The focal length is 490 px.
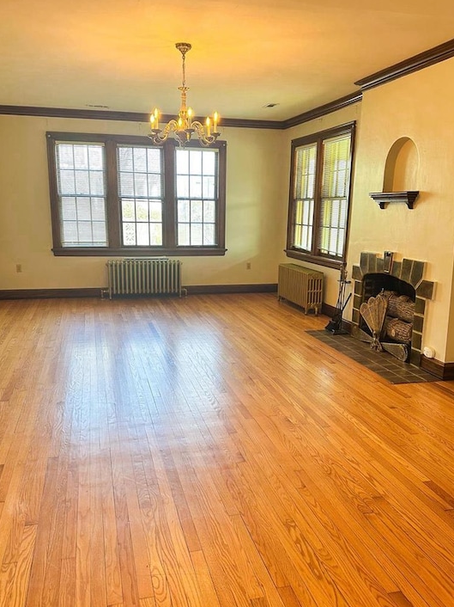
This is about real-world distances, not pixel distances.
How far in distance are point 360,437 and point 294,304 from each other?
4.48 meters

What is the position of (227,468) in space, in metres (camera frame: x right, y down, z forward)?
(0.00, 0.98, 2.88)

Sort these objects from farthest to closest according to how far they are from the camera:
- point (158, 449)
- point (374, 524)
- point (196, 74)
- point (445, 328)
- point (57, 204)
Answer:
point (57, 204) → point (196, 74) → point (445, 328) → point (158, 449) → point (374, 524)

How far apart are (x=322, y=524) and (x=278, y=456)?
665 mm

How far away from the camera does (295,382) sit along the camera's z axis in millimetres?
4335

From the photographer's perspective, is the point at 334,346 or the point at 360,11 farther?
the point at 334,346

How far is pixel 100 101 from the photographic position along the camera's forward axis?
22.1 feet

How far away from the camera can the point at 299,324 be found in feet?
21.4

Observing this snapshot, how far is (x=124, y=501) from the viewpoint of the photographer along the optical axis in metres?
2.54

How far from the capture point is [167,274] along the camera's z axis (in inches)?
322

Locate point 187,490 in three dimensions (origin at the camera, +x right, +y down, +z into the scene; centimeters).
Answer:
(-22, 102, 265)

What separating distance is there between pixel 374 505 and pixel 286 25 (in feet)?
11.0

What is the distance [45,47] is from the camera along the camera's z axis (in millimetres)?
4374

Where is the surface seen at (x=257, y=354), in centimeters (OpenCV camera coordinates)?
(32, 54, 514)

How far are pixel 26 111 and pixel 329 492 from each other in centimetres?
699

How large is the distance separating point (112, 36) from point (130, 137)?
151 inches

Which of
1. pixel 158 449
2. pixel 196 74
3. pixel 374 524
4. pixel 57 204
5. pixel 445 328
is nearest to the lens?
pixel 374 524

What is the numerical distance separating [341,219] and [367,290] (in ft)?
4.29

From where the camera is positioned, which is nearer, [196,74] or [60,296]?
[196,74]

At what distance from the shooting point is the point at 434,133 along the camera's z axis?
4460mm

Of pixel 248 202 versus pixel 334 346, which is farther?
pixel 248 202

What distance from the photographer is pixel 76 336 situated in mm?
5685

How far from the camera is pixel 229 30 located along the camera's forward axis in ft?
12.7
